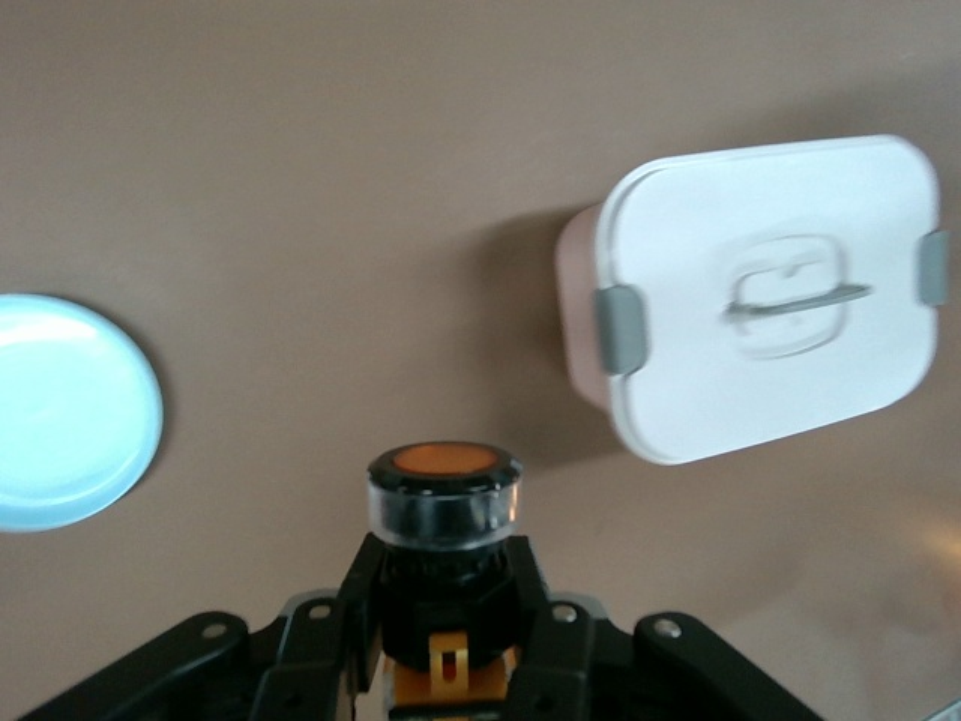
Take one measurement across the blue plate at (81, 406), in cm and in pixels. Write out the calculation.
Actual size ≈ 17.3 cm
Edges: (81, 307), (81, 518)
Size in pixels = 518 − 307 = 211 px
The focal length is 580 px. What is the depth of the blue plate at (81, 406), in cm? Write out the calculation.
Depth = focal length × actual size / size in pixels = 580 × 17.3 / 211 = 47.6 cm
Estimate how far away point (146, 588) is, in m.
0.508
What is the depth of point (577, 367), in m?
0.552
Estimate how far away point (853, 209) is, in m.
0.477
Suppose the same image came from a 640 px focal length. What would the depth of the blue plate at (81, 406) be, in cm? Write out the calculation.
Depth = focal length × actual size / size in pixels = 640 × 17.3 / 211 = 52.5 cm
